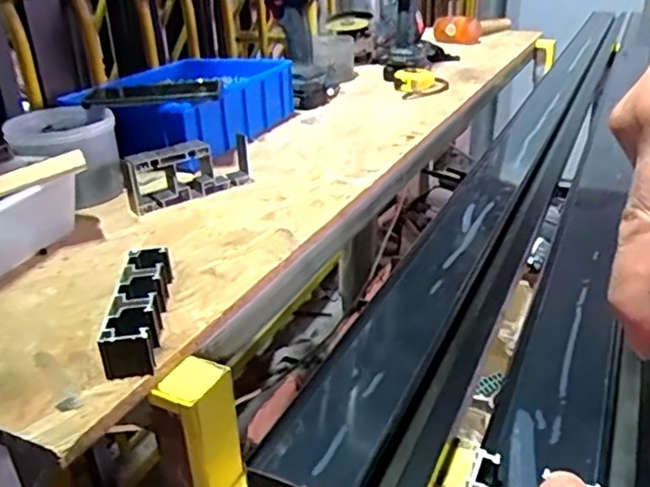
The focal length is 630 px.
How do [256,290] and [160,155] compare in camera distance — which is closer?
[256,290]

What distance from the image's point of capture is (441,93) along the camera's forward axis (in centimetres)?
108.9

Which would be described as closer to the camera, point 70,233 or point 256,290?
point 256,290

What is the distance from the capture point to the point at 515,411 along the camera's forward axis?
0.367 meters

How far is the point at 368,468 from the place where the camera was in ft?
1.105

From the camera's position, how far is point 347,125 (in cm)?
94.4

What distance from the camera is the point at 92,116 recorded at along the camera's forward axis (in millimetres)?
752

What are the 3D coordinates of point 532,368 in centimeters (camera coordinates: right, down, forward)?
(13.2, 7.9, 40.0)

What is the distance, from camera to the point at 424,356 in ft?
1.372

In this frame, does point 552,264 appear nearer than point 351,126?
Yes

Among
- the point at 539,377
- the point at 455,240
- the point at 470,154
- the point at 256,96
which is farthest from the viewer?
the point at 470,154

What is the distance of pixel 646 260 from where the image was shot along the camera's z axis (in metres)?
0.219

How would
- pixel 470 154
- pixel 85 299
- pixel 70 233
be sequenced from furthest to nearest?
pixel 470 154, pixel 70 233, pixel 85 299

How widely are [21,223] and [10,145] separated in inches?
5.67

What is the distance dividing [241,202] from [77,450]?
1.219 ft

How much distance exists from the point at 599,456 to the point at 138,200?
0.515 meters

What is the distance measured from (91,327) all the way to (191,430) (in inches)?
4.72

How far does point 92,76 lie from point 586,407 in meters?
1.301

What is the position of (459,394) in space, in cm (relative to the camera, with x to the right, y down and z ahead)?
(8.1, 9.1, 38.2)

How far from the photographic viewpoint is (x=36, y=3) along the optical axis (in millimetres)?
1020

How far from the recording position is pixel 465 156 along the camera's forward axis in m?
2.578

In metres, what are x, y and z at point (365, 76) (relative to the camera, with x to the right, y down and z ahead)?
(0.081, -0.330, 1.232)

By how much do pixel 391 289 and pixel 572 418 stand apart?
6.71 inches
